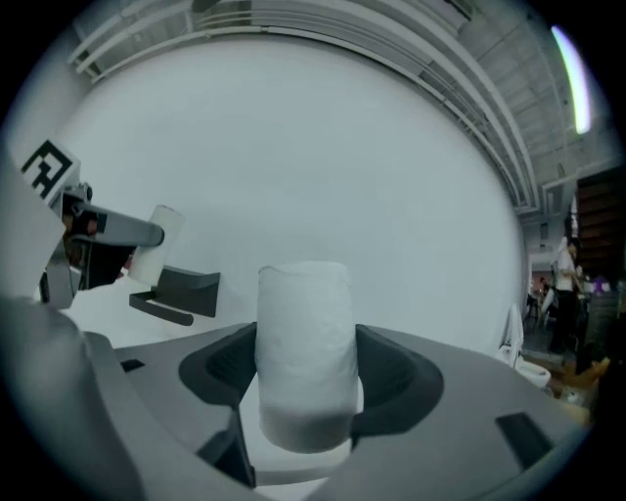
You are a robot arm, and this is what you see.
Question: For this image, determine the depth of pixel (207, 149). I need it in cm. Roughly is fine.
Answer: 29

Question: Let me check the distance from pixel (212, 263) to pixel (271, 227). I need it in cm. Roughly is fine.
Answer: 15

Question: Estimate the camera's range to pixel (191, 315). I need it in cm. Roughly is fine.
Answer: 20

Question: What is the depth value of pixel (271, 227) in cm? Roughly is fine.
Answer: 31

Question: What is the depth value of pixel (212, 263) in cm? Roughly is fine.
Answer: 28

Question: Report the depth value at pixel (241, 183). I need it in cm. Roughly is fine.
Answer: 31

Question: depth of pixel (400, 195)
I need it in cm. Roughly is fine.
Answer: 42

